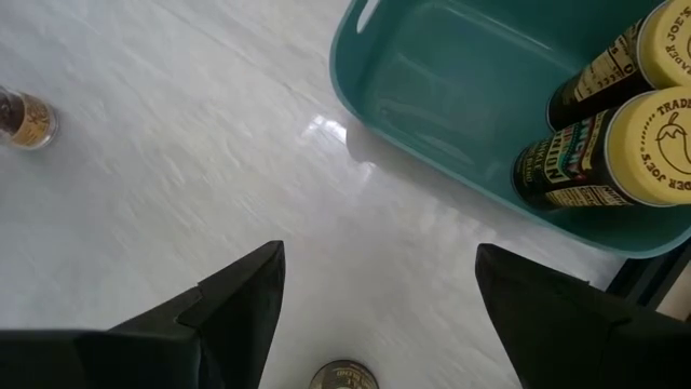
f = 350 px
### camera to the spot at pixel 628,191 distance pls
(in centimetres)
14.9 cm

### distance camera the spot at pixel 138,176
(in centimetres)
26.2 cm

### I'm wondering how far the spot at pixel 355,238 is from the spot at pixel 351,62. (in centimetres)
11.9 cm

### How far away does the spot at pixel 262,119 sit from the point where this was shot? (in centimetres)
26.1 cm

